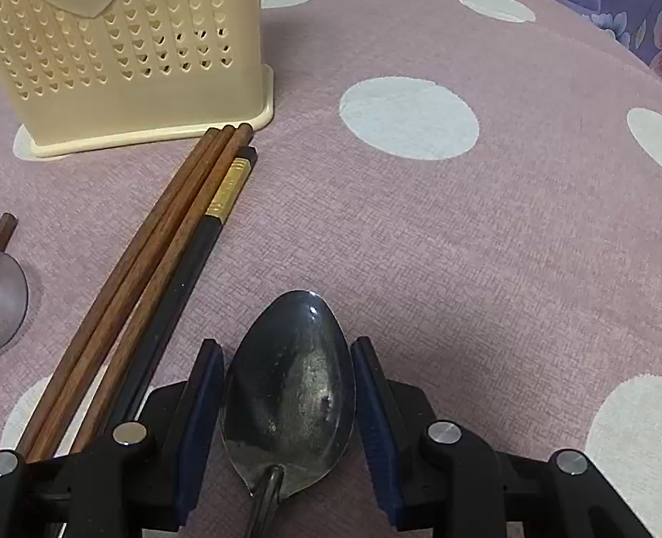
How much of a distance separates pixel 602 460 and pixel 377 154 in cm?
15.0

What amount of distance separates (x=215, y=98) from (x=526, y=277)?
14.8 cm

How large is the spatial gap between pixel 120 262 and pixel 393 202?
4.16 inches

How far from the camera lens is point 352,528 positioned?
0.340ft

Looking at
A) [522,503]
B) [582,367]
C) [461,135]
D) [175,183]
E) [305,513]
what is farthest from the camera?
[461,135]

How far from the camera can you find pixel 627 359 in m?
0.13

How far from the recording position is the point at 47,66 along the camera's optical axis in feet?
0.48

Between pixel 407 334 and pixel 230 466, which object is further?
pixel 407 334

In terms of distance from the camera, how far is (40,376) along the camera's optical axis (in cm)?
12.2

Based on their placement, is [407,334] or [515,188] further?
[515,188]

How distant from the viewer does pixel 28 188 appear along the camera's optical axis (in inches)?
6.79

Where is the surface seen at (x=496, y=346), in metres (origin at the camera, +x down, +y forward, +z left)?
(0.026, 0.135, -0.054)

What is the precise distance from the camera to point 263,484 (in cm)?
10.2

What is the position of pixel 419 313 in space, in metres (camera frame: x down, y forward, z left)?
(0.015, 0.142, -0.029)

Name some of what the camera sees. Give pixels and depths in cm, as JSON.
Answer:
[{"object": "metal spoon", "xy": [290, 386], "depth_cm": 10.7}]

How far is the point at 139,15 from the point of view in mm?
137

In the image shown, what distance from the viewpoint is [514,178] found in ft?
0.59

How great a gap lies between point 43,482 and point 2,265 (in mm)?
102
